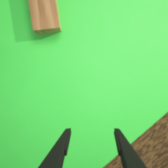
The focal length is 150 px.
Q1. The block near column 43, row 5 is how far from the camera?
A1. around 18.6 centimetres

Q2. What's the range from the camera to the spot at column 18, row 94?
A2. around 20.7 centimetres

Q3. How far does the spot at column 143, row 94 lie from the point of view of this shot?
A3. around 21.2 centimetres

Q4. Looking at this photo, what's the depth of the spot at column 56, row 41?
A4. around 20.5 centimetres

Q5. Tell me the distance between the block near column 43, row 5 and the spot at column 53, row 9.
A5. around 1.3 centimetres

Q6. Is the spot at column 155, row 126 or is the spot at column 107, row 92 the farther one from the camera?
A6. the spot at column 155, row 126

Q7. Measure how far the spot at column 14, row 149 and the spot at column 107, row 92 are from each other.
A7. around 14.8 centimetres

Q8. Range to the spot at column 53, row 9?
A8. around 18.7 centimetres

